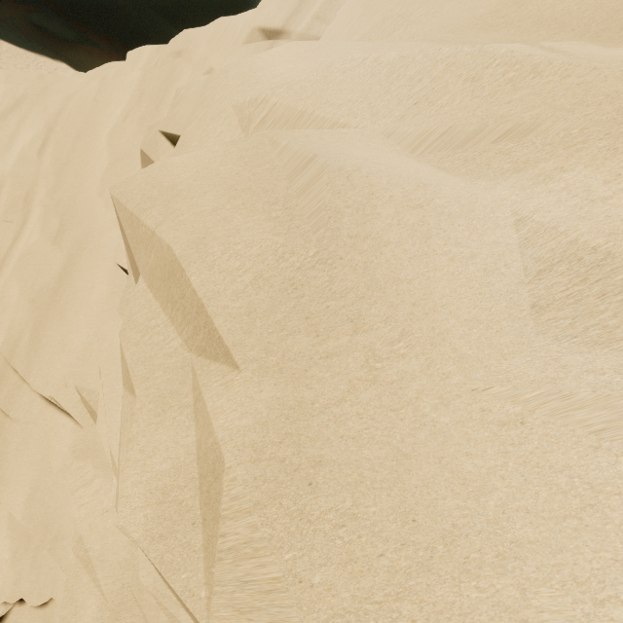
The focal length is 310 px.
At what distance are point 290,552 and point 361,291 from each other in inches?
38.2

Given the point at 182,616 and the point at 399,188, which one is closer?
the point at 399,188

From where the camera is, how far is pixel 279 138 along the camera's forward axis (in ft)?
6.44

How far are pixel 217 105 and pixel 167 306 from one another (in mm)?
2422

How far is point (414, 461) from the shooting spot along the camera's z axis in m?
1.02

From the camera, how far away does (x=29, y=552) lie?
6.25 metres

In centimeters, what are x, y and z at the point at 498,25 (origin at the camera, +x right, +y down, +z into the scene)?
(172, -262, 285)

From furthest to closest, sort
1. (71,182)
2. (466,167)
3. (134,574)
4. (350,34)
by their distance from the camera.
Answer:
1. (71,182)
2. (350,34)
3. (134,574)
4. (466,167)

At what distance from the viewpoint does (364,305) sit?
1324 millimetres

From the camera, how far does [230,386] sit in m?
1.40

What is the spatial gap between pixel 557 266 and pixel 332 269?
0.89 m

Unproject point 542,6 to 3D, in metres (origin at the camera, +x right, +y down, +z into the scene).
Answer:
(2.07, -2.74, 2.79)

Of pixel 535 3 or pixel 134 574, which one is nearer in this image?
pixel 535 3

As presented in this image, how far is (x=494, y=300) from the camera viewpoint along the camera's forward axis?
50.3 inches

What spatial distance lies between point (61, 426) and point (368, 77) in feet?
25.8

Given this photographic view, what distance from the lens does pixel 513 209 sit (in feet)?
4.59

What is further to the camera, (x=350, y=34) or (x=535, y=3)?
(x=350, y=34)

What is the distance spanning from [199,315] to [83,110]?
12683 mm

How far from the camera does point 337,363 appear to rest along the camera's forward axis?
1.29 meters

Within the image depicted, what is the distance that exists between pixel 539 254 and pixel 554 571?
1.07 m

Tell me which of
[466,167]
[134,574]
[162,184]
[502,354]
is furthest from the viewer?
[134,574]

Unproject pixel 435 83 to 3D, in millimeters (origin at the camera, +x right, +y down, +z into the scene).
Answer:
(821, -1510, 2061)

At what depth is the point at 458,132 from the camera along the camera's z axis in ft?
5.97
